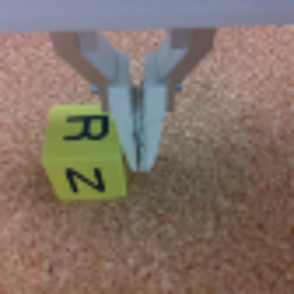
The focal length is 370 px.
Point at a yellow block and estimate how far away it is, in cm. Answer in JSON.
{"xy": [82, 159], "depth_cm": 17.1}
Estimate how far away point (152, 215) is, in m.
0.182
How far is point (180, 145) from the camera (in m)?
0.208
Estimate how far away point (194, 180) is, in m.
0.194
